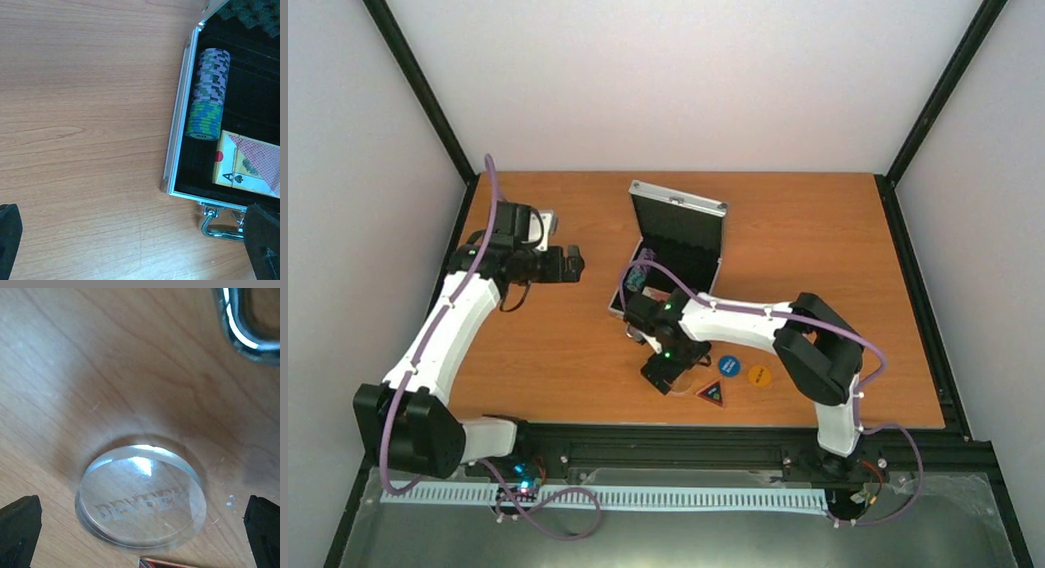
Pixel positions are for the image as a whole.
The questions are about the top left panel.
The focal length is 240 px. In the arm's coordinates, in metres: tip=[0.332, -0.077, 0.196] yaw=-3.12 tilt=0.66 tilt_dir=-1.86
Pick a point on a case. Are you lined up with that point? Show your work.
Case: at (254, 111)
Spot straight below the gripper: (93, 192)
Offset right in the picture ~ 0.211 m
Offset up in the picture ~ 0.103 m
Picture right, in the arm's axes = (cos(yaw), sin(yaw)) = (cos(-3.12), sin(-3.12)) = (-1.000, -0.022)
Picture up, in the arm's axes = (-sin(yaw), cos(yaw)) = (0.022, -1.000)
Move = offset right * picture right + offset up * picture up = 0.211 * (-1.000, -0.022) + 0.103 * (0.022, -1.000) = (-0.209, -0.108) m
New position = tip + move = (0.332, -0.077) + (-0.209, -0.108) = (0.123, -0.185) m
Distance to move = sqrt((-0.209)**2 + (-0.108)**2) = 0.235 m
Lined up (within 0.02 m)? 0.235 >= 0.02, so no
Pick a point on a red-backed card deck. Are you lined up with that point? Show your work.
Red-backed card deck: at (251, 164)
Spot straight below the gripper: (93, 192)
Offset right in the picture ~ 0.184 m
Offset up in the picture ~ 0.032 m
Picture right, in the arm's axes = (cos(yaw), sin(yaw)) = (cos(-3.12), sin(-3.12)) = (-1.000, -0.022)
Picture up, in the arm's axes = (-sin(yaw), cos(yaw)) = (0.022, -1.000)
Move = offset right * picture right + offset up * picture up = 0.184 * (-1.000, -0.022) + 0.032 * (0.022, -1.000) = (-0.183, -0.036) m
New position = tip + move = (0.332, -0.077) + (-0.183, -0.036) = (0.149, -0.113) m
Distance to move = sqrt((-0.183)**2 + (-0.036)**2) = 0.187 m
Lined up (within 0.02 m)? 0.187 >= 0.02, so no
